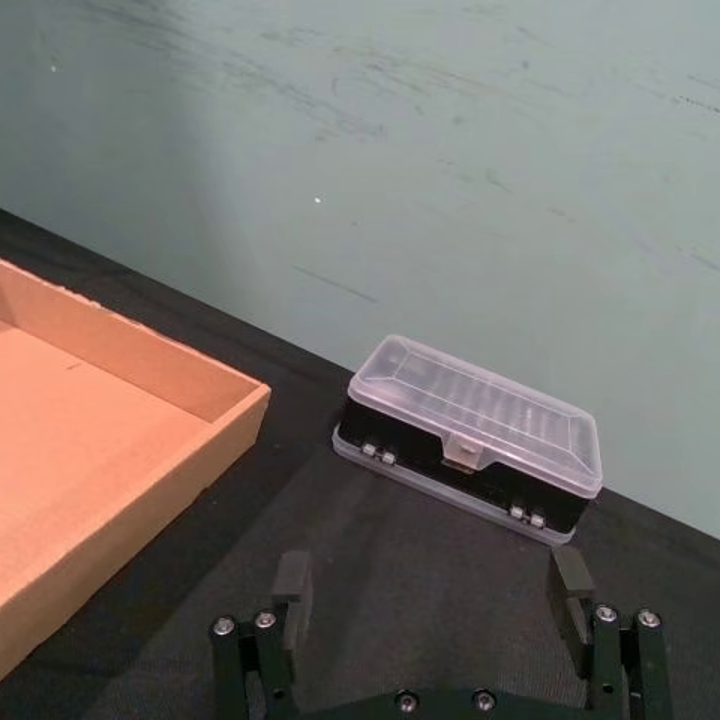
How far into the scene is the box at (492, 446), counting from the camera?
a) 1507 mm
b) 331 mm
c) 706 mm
b
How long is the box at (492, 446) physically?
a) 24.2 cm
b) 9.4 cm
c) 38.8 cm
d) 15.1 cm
d
